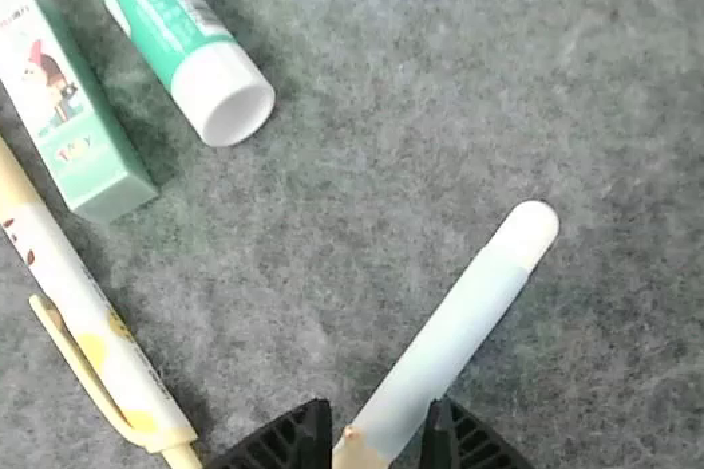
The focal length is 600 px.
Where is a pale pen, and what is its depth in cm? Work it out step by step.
Pixel: (441, 341)
Edges: (379, 385), (423, 417)
Size in the image = sqrt((423 - 379)^2 + (417 - 385)^2) = 54 px
Real size: about 1.2 cm
Depth = focal length * real size / size in the image = 600 * 1.2 / 54 = 13.3 cm
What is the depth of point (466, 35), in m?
0.154
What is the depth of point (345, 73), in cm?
15.5
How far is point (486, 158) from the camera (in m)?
0.149
